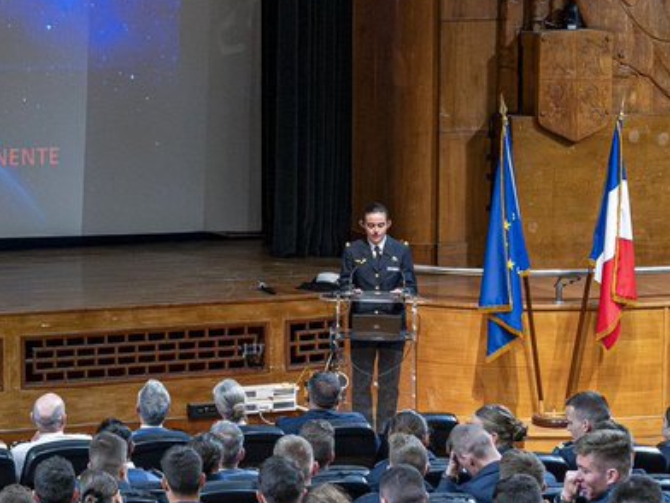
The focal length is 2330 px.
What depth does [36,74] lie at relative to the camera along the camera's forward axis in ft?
44.2

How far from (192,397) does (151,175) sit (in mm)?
2086

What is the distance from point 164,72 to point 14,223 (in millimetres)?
1270

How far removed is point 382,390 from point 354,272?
62 centimetres

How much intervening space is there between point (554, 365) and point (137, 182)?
285 centimetres

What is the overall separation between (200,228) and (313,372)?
1975mm

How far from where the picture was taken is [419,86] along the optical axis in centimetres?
1336

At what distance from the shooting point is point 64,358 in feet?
39.5

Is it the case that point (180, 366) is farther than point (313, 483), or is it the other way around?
point (180, 366)

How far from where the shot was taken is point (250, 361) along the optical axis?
12414mm

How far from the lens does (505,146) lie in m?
12.9

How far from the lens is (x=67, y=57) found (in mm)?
13530

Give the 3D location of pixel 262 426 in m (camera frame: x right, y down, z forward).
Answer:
(-0.30, 0.73, 9.72)

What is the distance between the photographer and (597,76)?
13.3 meters

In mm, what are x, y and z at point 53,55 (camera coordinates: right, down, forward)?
(-1636, -1139, 13488)

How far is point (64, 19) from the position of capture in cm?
1347

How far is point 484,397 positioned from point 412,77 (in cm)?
196

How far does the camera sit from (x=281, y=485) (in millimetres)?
7181

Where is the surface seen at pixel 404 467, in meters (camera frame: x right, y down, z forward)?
(0.21, 0.65, 7.01)
